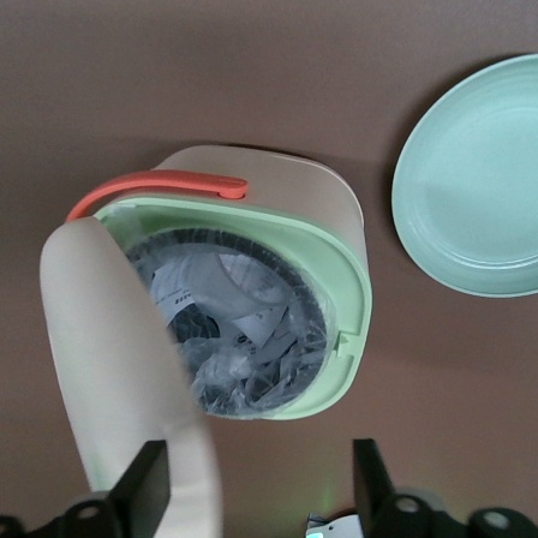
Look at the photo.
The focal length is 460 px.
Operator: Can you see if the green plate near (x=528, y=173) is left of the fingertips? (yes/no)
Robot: no
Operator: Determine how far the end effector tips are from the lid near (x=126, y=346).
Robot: 0.070m
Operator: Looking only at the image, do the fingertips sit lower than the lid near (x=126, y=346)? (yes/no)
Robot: yes
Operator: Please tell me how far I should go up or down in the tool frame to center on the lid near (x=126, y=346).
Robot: 0.026m up
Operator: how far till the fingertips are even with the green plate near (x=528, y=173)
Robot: 0.241m
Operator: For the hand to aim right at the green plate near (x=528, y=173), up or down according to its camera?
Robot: up
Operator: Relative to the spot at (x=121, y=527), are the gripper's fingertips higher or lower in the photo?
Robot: higher
